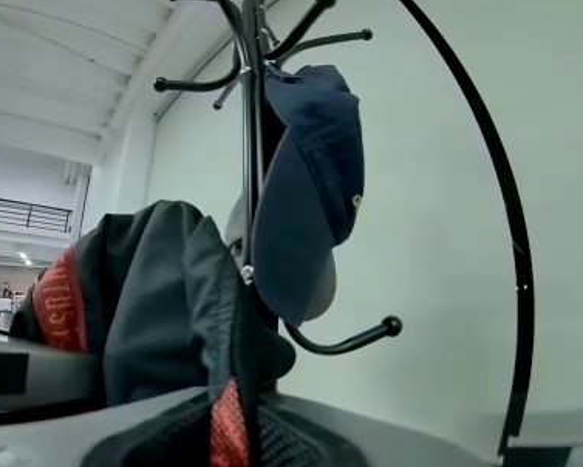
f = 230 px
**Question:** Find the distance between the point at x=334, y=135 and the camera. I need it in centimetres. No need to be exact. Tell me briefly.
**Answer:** The point at x=334, y=135 appears at a camera distance of 17 centimetres.

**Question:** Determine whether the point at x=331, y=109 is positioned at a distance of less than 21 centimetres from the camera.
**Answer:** Yes

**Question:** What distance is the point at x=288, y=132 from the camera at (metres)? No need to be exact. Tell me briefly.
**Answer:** The point at x=288, y=132 is at a depth of 0.16 metres.

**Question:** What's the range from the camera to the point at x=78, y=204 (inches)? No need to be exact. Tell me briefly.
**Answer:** In this image, the depth of the point at x=78, y=204 is roughly 172 inches.

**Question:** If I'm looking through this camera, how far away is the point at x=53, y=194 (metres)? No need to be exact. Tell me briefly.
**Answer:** The point at x=53, y=194 appears at a camera distance of 4.21 metres.

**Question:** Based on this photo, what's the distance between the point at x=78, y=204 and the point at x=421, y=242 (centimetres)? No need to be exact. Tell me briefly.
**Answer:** From the point at x=78, y=204 to the point at x=421, y=242 it is 679 centimetres.

